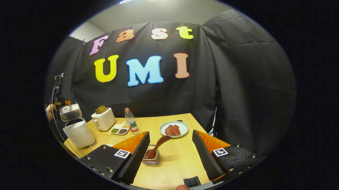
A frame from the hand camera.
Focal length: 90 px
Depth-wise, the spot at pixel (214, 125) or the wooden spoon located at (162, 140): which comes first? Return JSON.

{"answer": "wooden spoon located at (162, 140)"}

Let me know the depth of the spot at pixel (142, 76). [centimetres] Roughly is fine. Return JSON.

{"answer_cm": 77}

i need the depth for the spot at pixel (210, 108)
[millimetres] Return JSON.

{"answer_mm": 843}

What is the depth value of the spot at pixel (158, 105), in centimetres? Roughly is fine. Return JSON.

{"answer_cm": 86}

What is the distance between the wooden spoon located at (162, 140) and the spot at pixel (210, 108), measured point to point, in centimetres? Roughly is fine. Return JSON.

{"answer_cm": 76}

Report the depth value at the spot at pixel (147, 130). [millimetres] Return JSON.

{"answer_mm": 568}

